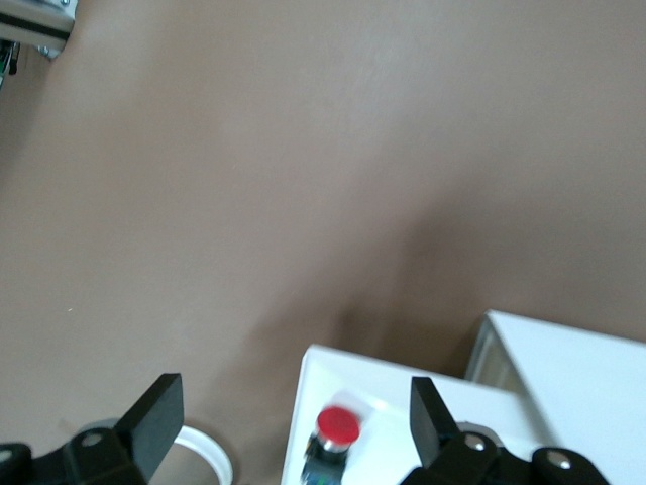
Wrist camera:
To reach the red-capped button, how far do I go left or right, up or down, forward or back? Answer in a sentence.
Shift 2.3cm right, 11.4cm down and 15.9cm forward.

